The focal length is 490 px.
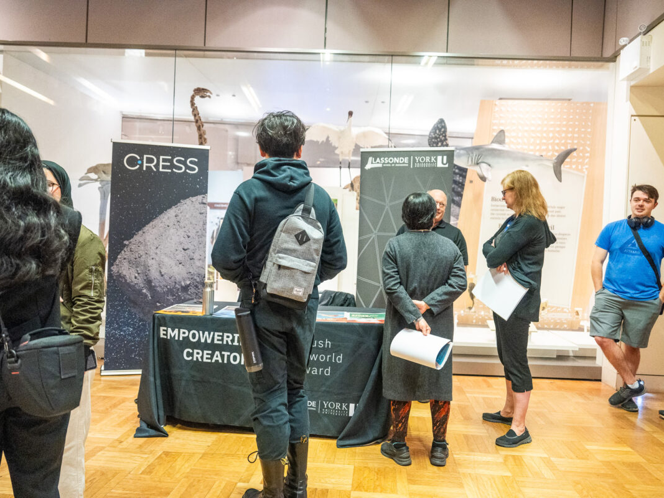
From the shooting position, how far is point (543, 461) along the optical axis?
2.55 meters

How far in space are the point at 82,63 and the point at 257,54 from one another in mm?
1647

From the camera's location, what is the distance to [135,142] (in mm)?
3871

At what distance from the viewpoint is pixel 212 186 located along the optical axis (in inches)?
178

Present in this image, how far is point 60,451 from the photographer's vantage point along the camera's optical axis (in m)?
1.20

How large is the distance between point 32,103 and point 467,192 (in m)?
4.14

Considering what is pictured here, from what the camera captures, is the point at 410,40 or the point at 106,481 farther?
the point at 410,40

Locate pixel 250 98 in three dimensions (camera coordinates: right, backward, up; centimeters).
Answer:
(-76, -456, 140)

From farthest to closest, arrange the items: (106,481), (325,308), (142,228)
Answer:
1. (142,228)
2. (325,308)
3. (106,481)

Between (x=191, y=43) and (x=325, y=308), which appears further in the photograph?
(x=191, y=43)

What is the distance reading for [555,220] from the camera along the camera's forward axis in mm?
4417

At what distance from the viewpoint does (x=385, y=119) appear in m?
4.49

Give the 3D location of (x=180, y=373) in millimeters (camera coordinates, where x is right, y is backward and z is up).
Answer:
(-876, -2837, -717)

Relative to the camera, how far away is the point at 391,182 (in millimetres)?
3692

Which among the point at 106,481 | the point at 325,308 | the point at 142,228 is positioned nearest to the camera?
the point at 106,481

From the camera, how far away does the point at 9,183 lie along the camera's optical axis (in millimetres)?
1037

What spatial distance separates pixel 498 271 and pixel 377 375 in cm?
90

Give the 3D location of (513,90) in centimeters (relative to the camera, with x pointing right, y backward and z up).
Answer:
(166, -446, 145)

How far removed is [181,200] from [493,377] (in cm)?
305

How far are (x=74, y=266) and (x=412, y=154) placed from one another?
99.9 inches

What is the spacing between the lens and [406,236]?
2416 millimetres

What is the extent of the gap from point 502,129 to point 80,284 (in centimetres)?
385
